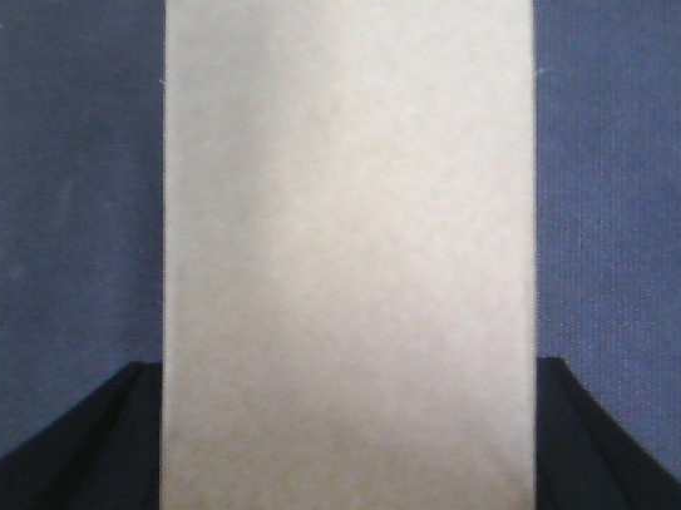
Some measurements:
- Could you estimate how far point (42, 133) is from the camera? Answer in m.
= 0.286
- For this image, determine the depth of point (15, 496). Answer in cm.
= 6.7
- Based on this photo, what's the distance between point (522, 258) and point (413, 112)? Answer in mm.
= 25
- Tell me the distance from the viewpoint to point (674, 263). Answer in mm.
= 284
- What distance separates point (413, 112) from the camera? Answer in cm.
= 8.4
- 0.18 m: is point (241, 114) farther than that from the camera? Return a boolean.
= false
